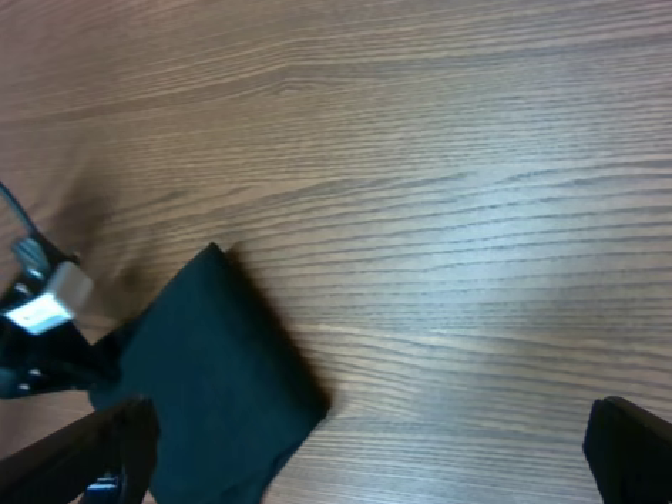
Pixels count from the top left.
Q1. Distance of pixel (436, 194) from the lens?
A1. ~351 millimetres.

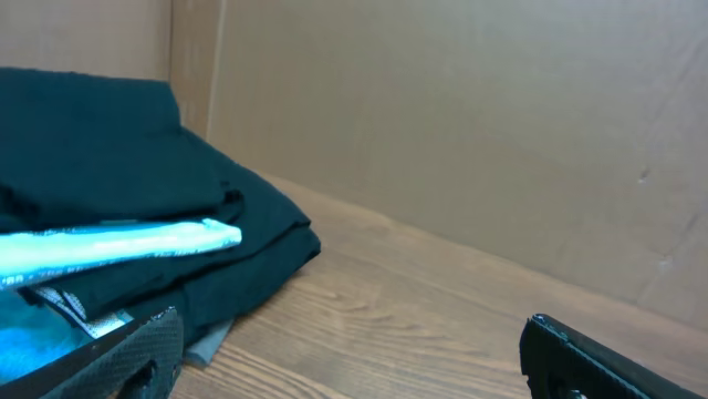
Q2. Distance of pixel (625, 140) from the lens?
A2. ~527 millimetres.

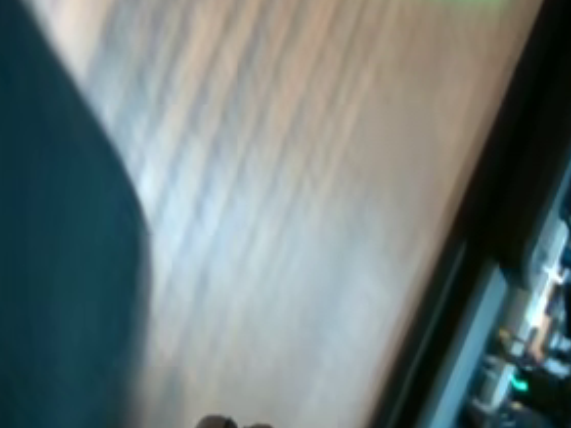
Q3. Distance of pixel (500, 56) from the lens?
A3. ~202 millimetres.

